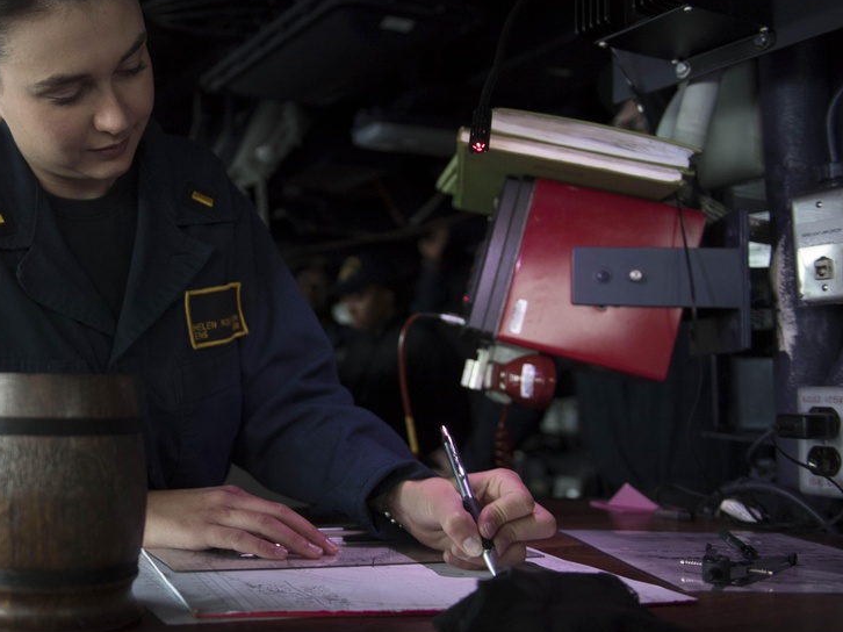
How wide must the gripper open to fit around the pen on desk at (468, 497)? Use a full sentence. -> In reality, the pen on desk at (468, 497) is 1.1 cm wide.
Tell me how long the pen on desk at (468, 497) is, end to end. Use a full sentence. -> Along its longest axis, the pen on desk at (468, 497) measures 13.3 cm.
